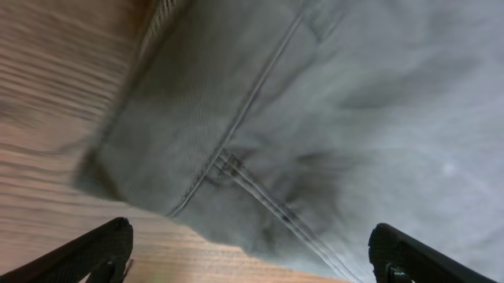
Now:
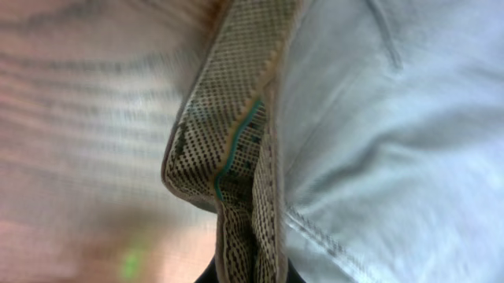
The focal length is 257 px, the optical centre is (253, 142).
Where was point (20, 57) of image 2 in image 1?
[57, 171]
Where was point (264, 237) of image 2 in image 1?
on the gripper
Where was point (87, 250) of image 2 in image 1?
out of view
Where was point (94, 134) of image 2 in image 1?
[110, 212]
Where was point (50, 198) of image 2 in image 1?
hidden
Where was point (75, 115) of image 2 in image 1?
[95, 201]
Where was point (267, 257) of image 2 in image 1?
on the gripper
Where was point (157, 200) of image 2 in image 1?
[163, 252]
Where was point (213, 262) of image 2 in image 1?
on the gripper
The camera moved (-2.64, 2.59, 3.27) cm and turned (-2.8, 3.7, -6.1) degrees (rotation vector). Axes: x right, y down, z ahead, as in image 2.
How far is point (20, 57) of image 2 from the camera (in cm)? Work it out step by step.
Match in image 1: (57, 171)
Lens distortion: small
With the camera's turn undone = (57, 171) rotated by (2.8, -3.7, 6.1) degrees = (28, 137)
Shift in y = 137 - 57 = 80 px
Pixels from centre = 137 - 142 = -5 px
Depth = (focal length × move down - pixels from centre × move ahead) / shift = (257 × 2.59 - (-5) × 3.27) / 80 = (665.63 - (-16.35)) / 80 = 681.98 / 80 = 8.5 cm
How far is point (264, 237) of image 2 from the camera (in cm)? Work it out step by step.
Match in image 1: it moves with the camera, so can't triangulate
Depth ≈ 7.7 cm
